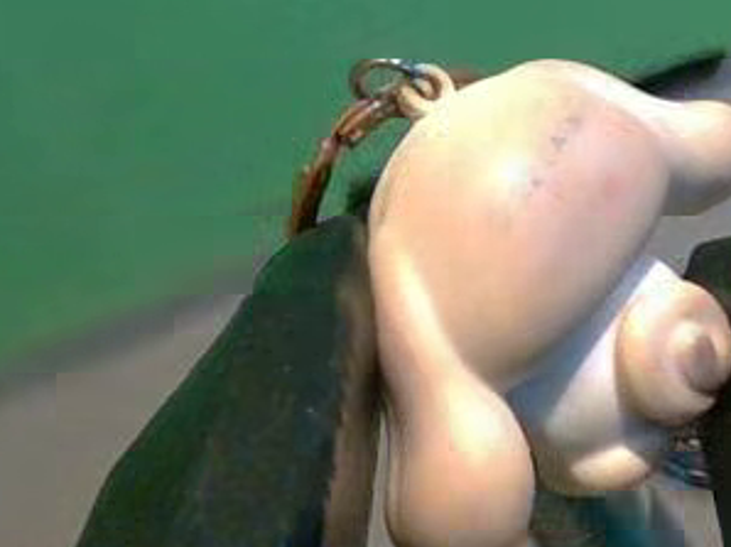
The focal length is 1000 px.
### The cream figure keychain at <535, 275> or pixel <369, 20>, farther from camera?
The more distant is pixel <369, 20>.

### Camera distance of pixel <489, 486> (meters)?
0.080 m from the camera.

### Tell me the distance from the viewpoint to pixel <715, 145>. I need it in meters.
Roughly 0.092 m.

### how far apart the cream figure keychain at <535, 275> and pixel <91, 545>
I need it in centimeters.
About 3.8 cm.

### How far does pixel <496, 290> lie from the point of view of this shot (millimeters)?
Roughly 80 mm from the viewpoint.

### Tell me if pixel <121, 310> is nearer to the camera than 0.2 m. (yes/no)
No

